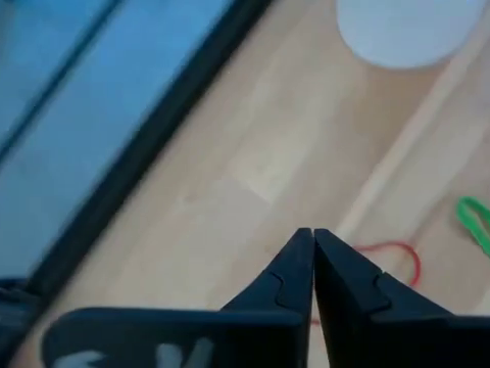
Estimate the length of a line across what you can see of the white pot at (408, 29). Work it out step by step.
Real size: about 9.0 cm
Edge pixels: (340, 34), (468, 34)
Size in the image = 468 - 340 = 128 px
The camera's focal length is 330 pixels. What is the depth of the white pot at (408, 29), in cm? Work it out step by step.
Distance from the camera = focal length * real size / size in the image = 330 * 9.0 / 128 = 23.2 cm
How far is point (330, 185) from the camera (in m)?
0.23
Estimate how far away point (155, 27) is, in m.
0.31
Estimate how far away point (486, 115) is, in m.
0.22
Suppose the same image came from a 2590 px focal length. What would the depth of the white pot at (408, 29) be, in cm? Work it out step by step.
Distance from the camera = focal length * real size / size in the image = 2590 * 9.0 / 128 = 182.1 cm
